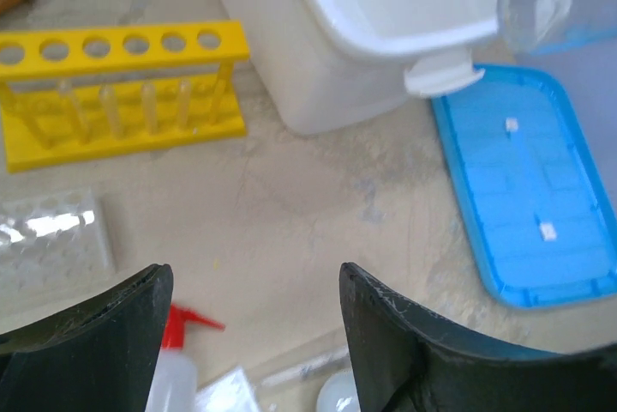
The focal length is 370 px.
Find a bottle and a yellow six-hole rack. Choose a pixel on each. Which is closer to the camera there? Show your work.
Bottle: pixel (173, 390), depth ~ 28.4 cm
Yellow six-hole rack: pixel (77, 135), depth ~ 34.3 cm
Comparison: 28.4 < 34.3
Closer: bottle
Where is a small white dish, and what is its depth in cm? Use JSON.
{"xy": [337, 395], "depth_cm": 34.5}
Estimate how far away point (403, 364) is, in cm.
7.9
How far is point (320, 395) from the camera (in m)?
0.34
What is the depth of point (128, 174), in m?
0.37
